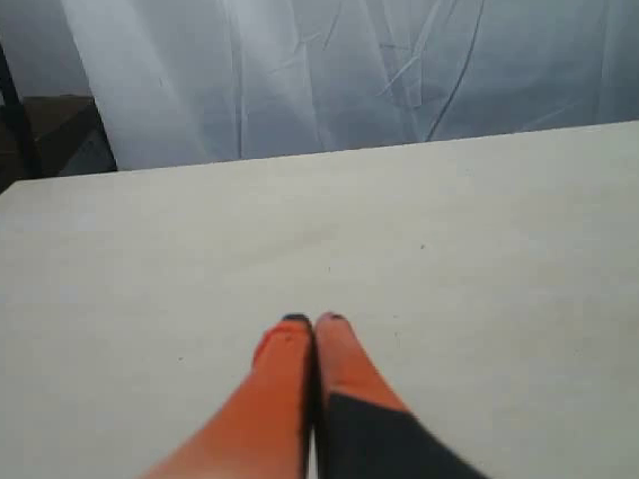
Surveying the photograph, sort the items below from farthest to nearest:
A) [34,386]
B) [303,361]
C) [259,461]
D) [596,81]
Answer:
[596,81]
[34,386]
[303,361]
[259,461]

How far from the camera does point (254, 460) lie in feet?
0.222

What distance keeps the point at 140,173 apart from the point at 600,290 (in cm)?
53.1

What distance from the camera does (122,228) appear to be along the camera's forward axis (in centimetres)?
58.1

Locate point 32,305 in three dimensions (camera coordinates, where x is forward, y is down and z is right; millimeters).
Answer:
(480, 57, -246)

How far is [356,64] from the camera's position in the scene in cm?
78.8

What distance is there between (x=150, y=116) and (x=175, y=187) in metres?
0.217

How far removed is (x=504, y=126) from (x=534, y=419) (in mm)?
596

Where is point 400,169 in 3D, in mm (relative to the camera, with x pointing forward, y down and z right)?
(629, -80, 92)

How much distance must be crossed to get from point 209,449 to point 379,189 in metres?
0.534

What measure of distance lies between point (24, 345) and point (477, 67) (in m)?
0.665

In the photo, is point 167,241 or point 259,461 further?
point 167,241

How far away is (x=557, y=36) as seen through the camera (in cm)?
76.8

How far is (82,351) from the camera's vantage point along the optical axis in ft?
1.391

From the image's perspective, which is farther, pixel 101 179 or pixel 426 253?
pixel 101 179

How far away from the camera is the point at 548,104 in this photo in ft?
2.686

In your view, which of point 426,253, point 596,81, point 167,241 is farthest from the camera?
point 596,81

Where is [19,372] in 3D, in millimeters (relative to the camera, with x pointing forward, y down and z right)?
(412, 97, -219)

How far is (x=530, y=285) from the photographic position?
435 mm

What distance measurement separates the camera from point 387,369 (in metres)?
0.378

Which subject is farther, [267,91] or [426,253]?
[267,91]

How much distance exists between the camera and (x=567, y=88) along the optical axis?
806 mm

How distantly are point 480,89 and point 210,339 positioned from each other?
58.3 centimetres
